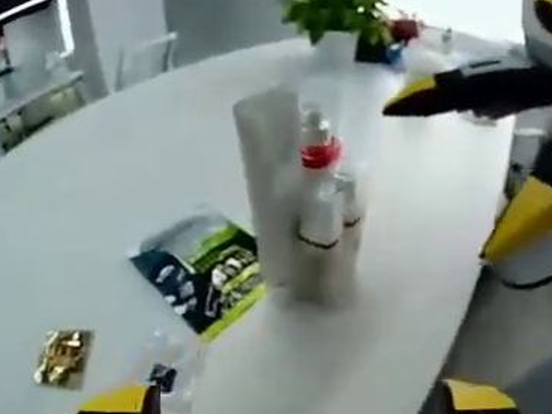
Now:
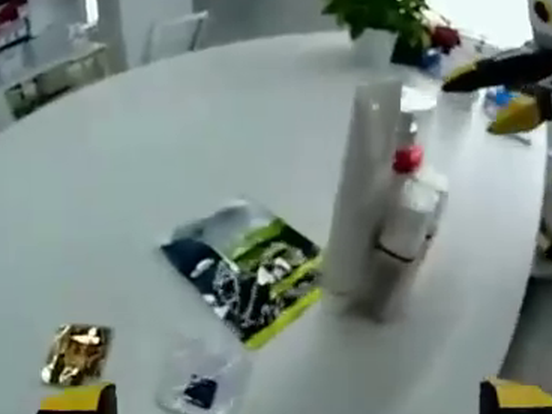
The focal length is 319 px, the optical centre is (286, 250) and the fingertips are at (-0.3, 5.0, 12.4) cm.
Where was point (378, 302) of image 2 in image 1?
[316, 289]
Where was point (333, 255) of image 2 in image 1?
[264, 249]
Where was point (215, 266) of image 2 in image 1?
[176, 271]
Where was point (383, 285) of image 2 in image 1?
[315, 272]
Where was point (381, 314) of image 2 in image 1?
[323, 300]
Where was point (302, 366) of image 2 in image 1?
[250, 352]
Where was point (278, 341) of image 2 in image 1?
[229, 331]
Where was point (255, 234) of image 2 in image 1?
[211, 240]
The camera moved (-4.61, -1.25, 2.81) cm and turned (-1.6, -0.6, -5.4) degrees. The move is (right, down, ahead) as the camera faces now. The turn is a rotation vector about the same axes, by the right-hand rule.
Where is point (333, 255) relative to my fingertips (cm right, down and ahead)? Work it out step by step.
Same point in image 1: (264, 249)
Lens distortion: small
Without the rotation = (264, 249) rotated by (1.6, 0.6, 5.4) degrees = (268, 238)
Disparity in x = 268 - 333 = -65 px
Pixels from centre = 268 - 286 = -18 px
Depth = (focal length × move right - pixels from centre × move ahead) / disparity = (319 × (-4.61) - (-18) × 2.81) / (-65) = (-1470.59 - (-50.58)) / (-65) = -1420.01 / (-65) = 21.8 cm
Right of the camera = (x - centre x) × depth / focal length = (333 - 286) × 21.8 / 319 = 3.2 cm
Down from the camera = (y - centre y) × depth / focal length = (255 - 250) × 21.8 / 319 = 0.3 cm
Offset = (right, down, depth) - fingertips = (3.2, 0.3, 21.8) - (-0.3, 5.0, 12.4) = (3.5, -4.7, 9.4) cm
Would closing now pinch that exact spot? no
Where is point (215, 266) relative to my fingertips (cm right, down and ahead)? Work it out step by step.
Same point in image 1: (176, 271)
Lens distortion: too large to triangulate
Estimated depth ≈ 28.9 cm
Right of the camera ≈ -6.6 cm
Down from the camera ≈ 1.5 cm
Offset = (right, down, depth) - fingertips = (-6.6, 1.5, 28.9) - (-0.3, 5.0, 12.4) = (-6.3, -3.5, 16.5) cm
Would closing now pinch that exact spot? no
